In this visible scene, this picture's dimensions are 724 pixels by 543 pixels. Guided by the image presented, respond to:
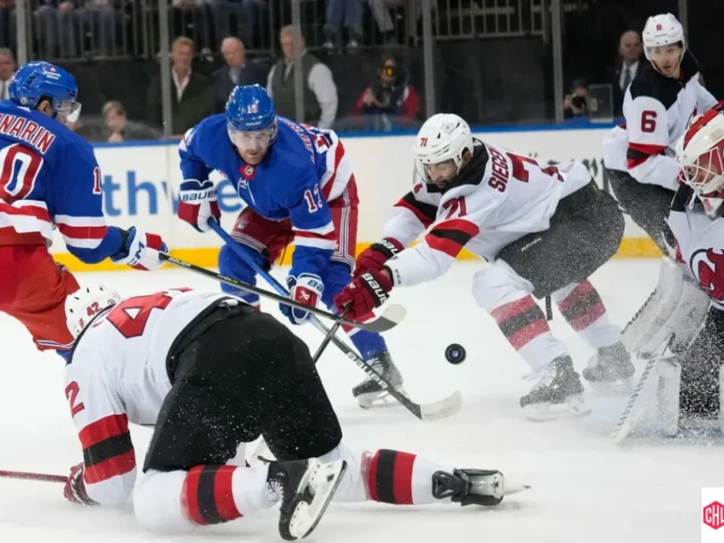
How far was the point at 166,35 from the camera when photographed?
54.8 ft

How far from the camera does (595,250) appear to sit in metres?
8.47

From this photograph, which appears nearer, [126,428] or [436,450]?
[126,428]

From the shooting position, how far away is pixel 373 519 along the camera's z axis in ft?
18.9

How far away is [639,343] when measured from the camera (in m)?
7.66

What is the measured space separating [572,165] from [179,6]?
8.30 metres

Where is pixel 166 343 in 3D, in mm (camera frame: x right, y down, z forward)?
(-407, 150, 5600)

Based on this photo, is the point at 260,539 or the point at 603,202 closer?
the point at 260,539

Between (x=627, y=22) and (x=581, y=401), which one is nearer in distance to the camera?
(x=581, y=401)

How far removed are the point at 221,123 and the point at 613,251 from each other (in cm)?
138

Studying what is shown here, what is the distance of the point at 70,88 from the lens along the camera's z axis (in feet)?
25.7

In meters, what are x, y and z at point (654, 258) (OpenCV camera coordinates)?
(1.65, -0.07, 15.19)

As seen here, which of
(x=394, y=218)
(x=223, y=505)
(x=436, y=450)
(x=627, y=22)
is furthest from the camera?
(x=627, y=22)

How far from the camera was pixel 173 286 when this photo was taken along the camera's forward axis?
13885mm

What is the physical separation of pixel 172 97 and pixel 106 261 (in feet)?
4.38

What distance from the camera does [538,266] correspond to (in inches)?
325

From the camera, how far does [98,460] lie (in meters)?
5.63

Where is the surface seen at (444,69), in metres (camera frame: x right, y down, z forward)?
(0.50, -1.23, 16.40)

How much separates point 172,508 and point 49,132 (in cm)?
232

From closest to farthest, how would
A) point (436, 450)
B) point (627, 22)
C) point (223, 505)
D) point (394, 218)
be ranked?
point (223, 505) < point (436, 450) < point (394, 218) < point (627, 22)

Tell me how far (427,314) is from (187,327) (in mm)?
6584

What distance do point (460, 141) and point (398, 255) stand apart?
39 cm

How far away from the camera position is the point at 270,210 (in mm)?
8809
